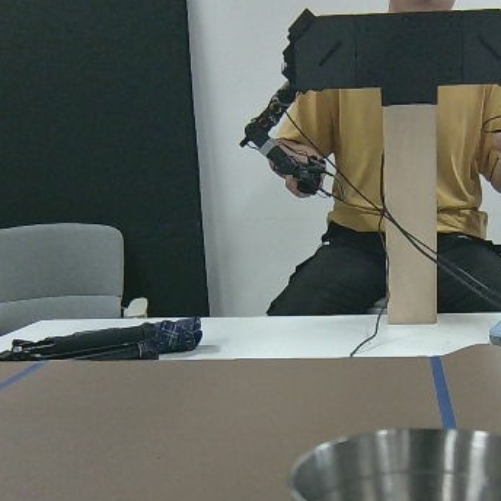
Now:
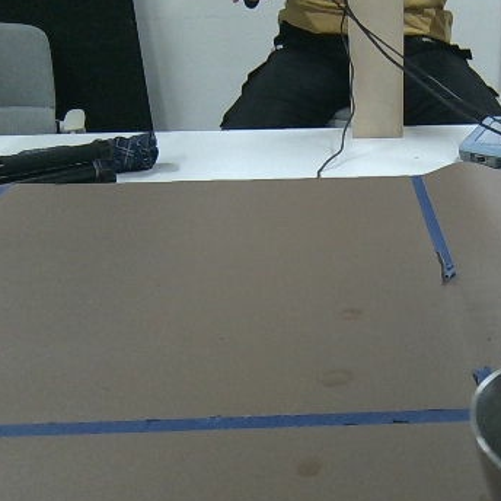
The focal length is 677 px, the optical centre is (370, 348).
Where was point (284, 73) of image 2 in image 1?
[329, 266]
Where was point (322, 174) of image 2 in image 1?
[355, 355]
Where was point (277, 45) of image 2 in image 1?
[324, 242]
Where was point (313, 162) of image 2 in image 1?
[348, 345]
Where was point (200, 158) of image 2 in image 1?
[241, 340]
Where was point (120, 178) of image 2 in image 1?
[161, 358]
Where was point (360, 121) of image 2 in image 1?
[395, 308]
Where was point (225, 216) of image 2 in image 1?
[241, 392]
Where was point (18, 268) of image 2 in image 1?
[29, 438]
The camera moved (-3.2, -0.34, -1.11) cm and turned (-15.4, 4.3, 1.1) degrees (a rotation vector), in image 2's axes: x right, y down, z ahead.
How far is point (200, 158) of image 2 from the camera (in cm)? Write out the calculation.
In image 1: (241, 340)
Lens distortion: small
Corrected for the turn = (241, 340) rotated by (15.4, -4.3, -1.1) degrees = (179, 154)
Disparity in x = 179 - 200 = -21 px
Pixels from centre = 179 - 370 = -191 px
Depth = (focal length * move right - pixels from centre * move ahead) / disparity = (677 * (-3.2) - (-191) * (-1.11)) / (-21) = (-2166.4 - 212.01) / (-21) = -2378.41 / (-21) = 113.3 cm
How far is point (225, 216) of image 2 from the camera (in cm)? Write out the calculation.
In image 1: (241, 392)
Lens distortion: small
Corrected for the turn = (241, 392) rotated by (15.4, -4.3, -1.1) degrees = (183, 210)
Disparity in x = 183 - 225 = -42 px
Pixels from centre = 183 - 370 = -187 px
Depth = (focal length * move right - pixels from centre * move ahead) / disparity = (677 * (-3.2) - (-187) * (-1.11)) / (-42) = (-2166.4 - 207.57) / (-42) = -2373.97 / (-42) = 56.5 cm
